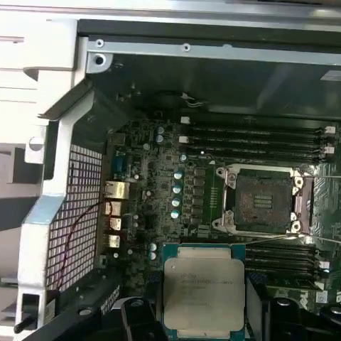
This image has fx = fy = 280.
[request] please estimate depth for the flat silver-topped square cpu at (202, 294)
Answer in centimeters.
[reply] 14.7
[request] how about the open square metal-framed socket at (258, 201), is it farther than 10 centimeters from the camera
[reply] yes
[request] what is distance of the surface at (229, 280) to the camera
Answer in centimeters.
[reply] 14.5
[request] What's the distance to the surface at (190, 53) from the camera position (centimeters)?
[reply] 15.9
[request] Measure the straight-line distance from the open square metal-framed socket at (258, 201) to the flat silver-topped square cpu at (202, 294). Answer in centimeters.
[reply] 16.7
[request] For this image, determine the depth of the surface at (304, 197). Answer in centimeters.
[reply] 28.4
